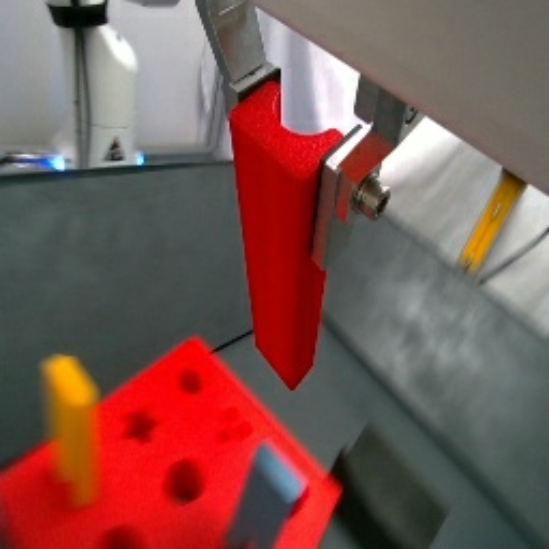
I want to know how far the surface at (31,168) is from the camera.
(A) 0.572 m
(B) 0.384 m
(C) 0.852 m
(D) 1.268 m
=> A
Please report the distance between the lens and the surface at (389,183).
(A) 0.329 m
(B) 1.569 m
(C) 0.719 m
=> C
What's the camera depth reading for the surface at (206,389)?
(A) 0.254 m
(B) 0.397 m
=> B
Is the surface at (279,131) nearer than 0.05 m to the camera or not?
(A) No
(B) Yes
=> A
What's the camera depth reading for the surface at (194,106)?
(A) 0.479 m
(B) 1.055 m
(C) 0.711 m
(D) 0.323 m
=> B
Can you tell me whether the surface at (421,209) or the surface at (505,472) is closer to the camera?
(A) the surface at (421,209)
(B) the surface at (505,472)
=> B
